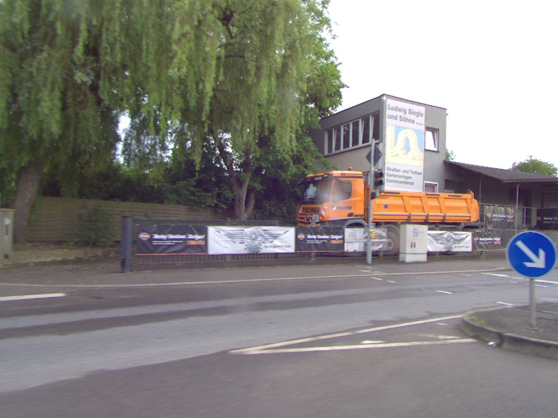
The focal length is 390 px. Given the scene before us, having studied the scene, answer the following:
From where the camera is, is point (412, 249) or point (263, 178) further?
point (263, 178)

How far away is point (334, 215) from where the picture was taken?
605 inches

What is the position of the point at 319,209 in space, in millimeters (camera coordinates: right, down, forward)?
(1537, 24, 15003)

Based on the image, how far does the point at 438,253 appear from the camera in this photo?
60.2 feet

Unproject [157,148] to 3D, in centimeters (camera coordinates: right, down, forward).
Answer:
(-549, -262, 1740)

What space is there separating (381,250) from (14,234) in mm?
14160

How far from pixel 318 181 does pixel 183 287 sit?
27.6 ft

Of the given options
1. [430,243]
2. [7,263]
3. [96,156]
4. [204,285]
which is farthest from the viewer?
[96,156]

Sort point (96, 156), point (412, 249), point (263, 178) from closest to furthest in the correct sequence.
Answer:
point (412, 249) → point (96, 156) → point (263, 178)

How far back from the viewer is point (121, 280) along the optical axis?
8.59 meters

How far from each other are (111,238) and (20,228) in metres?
3.36

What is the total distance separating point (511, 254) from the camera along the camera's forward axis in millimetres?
5486

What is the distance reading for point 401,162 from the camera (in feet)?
74.7

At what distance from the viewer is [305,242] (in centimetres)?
1297

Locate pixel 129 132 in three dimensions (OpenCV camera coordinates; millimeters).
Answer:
(-6449, -3182, 16453)

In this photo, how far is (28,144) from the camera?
1254 centimetres

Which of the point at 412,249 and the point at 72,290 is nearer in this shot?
the point at 72,290

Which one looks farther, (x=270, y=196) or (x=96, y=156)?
(x=270, y=196)

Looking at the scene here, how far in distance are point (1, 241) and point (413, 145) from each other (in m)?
20.6

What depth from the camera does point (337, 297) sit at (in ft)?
25.5

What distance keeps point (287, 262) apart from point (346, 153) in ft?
44.5

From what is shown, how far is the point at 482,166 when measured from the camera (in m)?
24.3

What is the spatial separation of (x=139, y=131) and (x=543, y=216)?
2485cm
